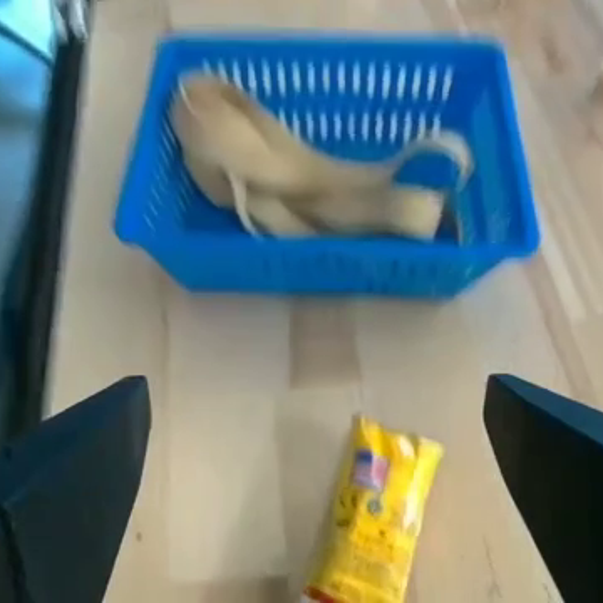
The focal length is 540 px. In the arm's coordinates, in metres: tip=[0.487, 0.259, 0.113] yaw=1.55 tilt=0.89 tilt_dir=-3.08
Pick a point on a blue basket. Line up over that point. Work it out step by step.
Blue basket: pixel (317, 252)
Going straight down, the gripper lands at: (335, 488)
Offset right in the picture ≈ -0.003 m
Offset up in the picture ≈ 0.074 m
Picture right, in the arm's axes = (cos(yaw), sin(yaw)) = (cos(1.55), sin(1.55)) = (0.021, 1.000)
Picture up, in the arm's axes = (-sin(yaw), cos(yaw)) = (-1.000, 0.021)
Move = offset right × picture right + offset up × picture up = -0.003 × (0.021, 1.000) + 0.074 × (-1.000, 0.021) = (-0.074, -0.001) m
Goal = tip + move = (0.487, 0.259) + (-0.074, -0.001) = (0.413, 0.258) m
Length of the move = √((-0.074)² + (-0.001)²) = 0.074 m
Lined up before moving (within 0.02 m)? 0.074 ≥ 0.02, so no
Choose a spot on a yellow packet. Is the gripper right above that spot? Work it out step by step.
Yellow packet: pixel (376, 511)
Going straight down, the gripper lands at: (335, 488)
Offset right in the picture ≈ 0.012 m
Offset up in the picture ≈ -0.009 m
Picture right, in the arm's axes = (cos(yaw), sin(yaw)) = (cos(1.55), sin(1.55)) = (0.021, 1.000)
Picture up, in the arm's axes = (-sin(yaw), cos(yaw)) = (-1.000, 0.021)
Move = offset right × picture right + offset up × picture up = 0.012 × (0.021, 1.000) + (-0.009) × (-1.000, 0.021) = (0.009, 0.012) m
Goal = tip + move = (0.487, 0.259) + (0.009, 0.012) = (0.496, 0.271) m
Length of the move = √(0.009² + 0.012²) = 0.015 m
Lined up (within 0.02 m)? 0.015 < 0.02, so yes
